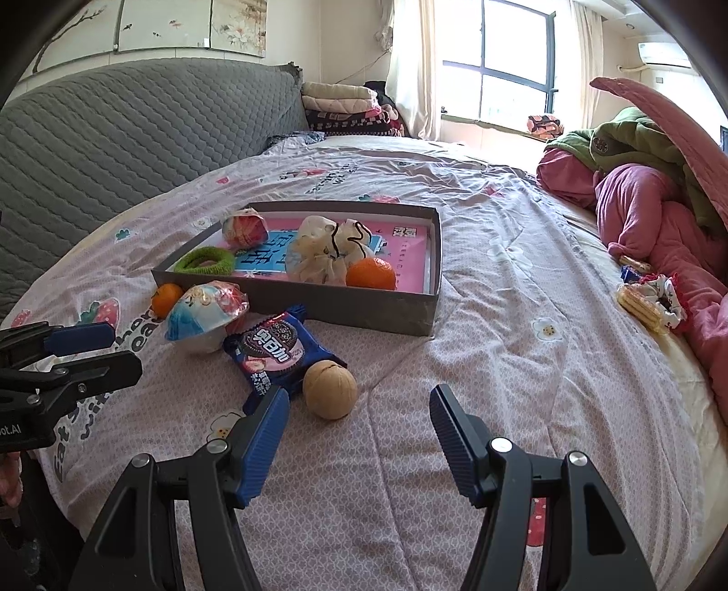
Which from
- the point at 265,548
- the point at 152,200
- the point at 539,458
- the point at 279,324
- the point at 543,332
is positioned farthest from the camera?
the point at 152,200

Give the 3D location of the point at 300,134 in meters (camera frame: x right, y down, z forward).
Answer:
(-0.357, -1.070, 1.340)

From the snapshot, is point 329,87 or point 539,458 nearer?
point 539,458

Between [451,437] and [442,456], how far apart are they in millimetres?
62

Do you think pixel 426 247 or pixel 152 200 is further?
pixel 152 200

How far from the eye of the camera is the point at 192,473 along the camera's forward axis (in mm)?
60

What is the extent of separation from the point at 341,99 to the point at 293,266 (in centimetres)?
189.6

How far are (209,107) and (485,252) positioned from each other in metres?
1.197

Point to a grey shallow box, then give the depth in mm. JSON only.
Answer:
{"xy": [364, 309], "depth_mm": 213}

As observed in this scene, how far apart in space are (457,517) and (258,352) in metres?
0.153

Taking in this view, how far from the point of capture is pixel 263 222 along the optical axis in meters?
0.306

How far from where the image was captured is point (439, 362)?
0.615 feet

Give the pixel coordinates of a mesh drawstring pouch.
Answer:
(328, 254)

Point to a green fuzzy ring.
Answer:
(204,260)

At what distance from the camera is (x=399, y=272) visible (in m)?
0.277

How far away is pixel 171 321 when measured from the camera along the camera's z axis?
0.168 meters

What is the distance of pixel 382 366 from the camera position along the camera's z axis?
187mm

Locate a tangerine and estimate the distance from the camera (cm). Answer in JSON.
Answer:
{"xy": [371, 273], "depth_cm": 21.1}

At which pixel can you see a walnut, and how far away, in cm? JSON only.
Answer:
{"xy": [329, 389], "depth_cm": 14.5}

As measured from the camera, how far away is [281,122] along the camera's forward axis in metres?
1.281

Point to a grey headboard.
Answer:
(136, 136)

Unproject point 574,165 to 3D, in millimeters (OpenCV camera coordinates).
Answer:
(667, -480, 581)

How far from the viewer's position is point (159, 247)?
353 millimetres
